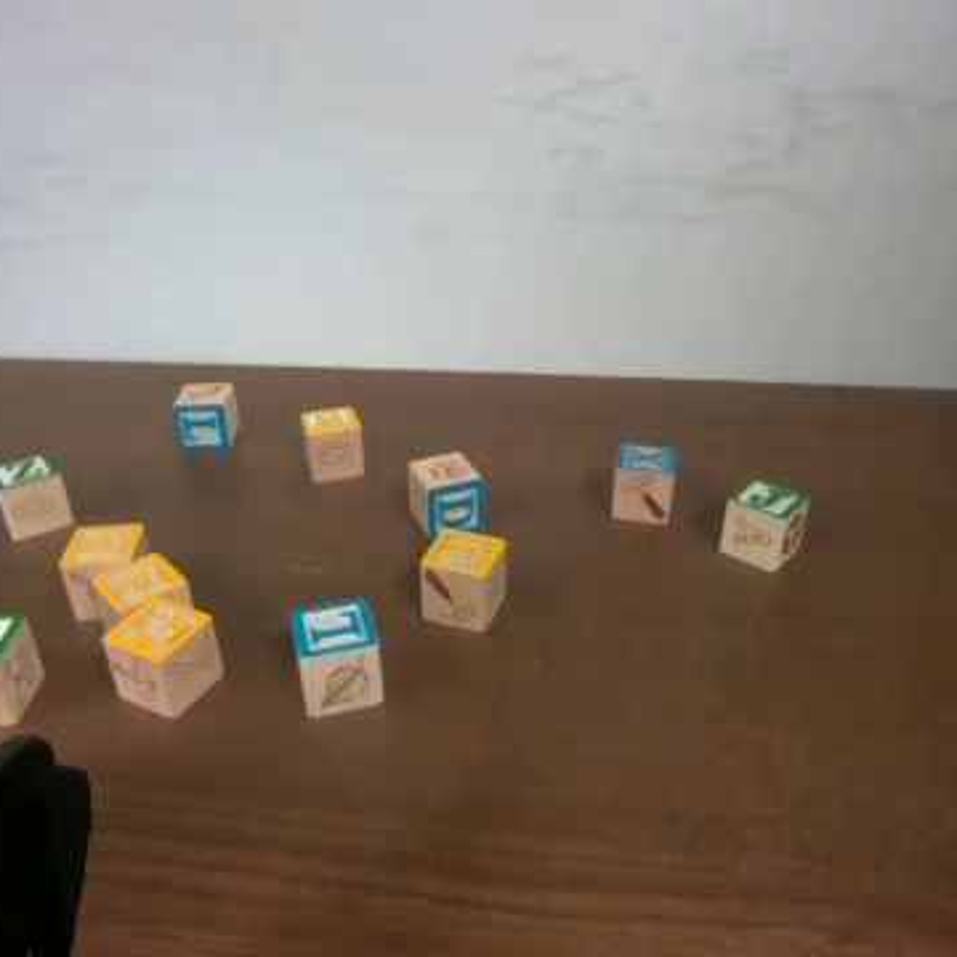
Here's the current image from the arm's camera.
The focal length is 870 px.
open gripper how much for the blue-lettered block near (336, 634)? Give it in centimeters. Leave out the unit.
3.1

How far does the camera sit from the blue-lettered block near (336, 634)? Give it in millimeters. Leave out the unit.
333

